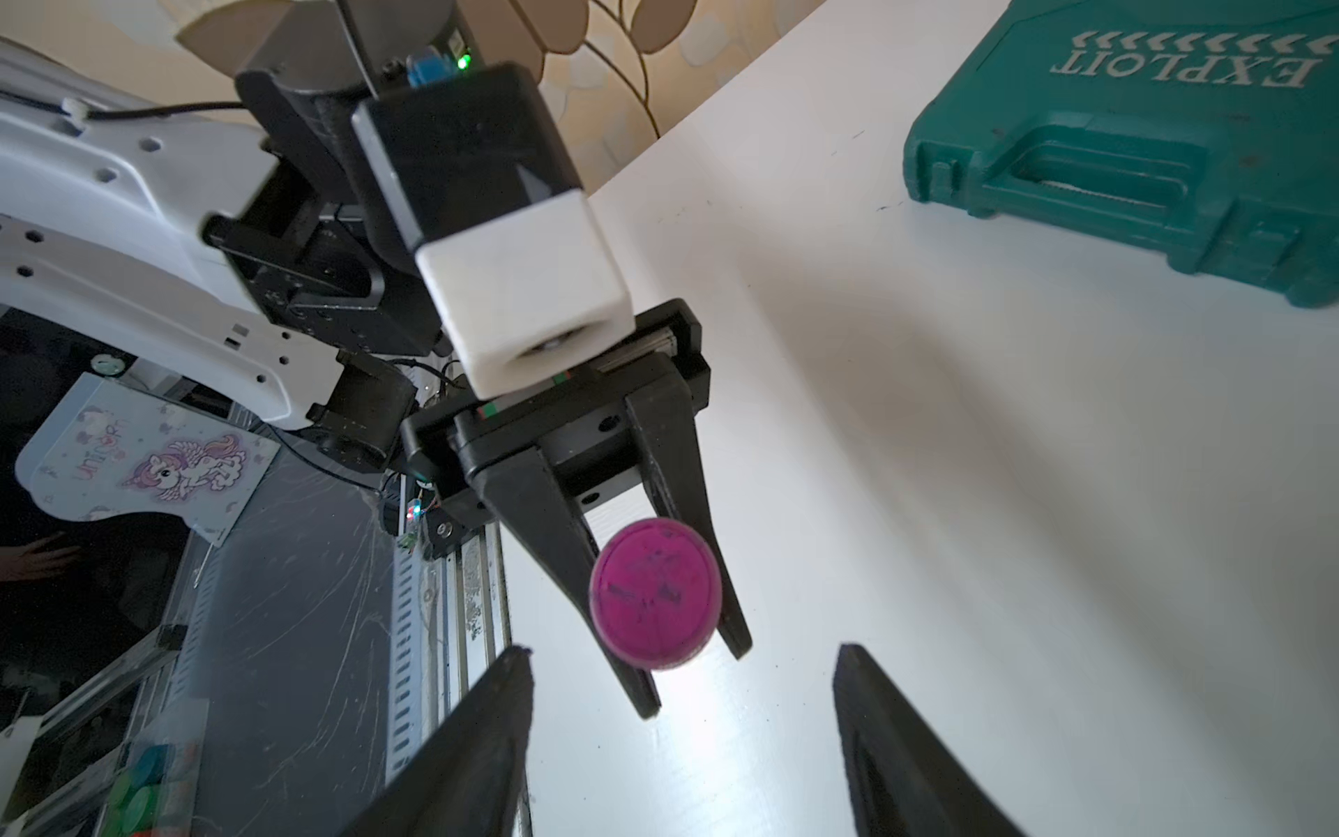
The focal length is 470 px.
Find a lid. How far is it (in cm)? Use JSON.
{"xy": [654, 591], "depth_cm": 12.3}
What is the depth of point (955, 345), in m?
0.304
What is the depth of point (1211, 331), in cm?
24.6
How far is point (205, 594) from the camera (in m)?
0.621
